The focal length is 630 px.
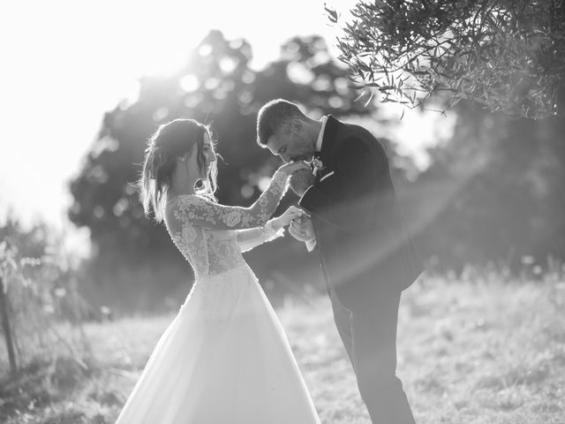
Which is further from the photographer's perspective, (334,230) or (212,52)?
(212,52)

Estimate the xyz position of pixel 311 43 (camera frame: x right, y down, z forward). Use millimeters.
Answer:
(1202, -7047, 26375)

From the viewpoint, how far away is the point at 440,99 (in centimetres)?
906

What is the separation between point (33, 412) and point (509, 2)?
560 centimetres

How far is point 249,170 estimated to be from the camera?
25547 mm

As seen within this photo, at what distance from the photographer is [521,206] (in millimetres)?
30297

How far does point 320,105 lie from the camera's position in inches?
1029

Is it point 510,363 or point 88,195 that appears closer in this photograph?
point 510,363

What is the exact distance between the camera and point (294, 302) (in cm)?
1261

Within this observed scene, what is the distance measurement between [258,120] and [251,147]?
21213 mm

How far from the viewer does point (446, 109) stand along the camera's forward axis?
3.84 meters

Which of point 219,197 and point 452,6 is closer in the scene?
point 452,6

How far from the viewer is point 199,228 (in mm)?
4082

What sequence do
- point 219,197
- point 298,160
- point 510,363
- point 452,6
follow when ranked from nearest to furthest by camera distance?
point 452,6 → point 298,160 → point 510,363 → point 219,197

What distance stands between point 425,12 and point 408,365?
476cm

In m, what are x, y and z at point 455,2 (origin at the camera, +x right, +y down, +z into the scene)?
(0.97, -1.17, 3.51)

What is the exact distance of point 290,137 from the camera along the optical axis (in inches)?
161

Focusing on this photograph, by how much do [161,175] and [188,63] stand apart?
2240 cm

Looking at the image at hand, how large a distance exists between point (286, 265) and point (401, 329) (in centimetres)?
1691

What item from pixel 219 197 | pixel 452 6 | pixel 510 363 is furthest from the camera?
pixel 219 197

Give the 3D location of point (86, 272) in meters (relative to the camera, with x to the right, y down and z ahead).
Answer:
(-8.33, 2.58, 26.81)

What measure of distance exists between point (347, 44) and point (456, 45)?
2.12 ft

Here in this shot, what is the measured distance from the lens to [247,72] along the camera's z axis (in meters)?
26.3
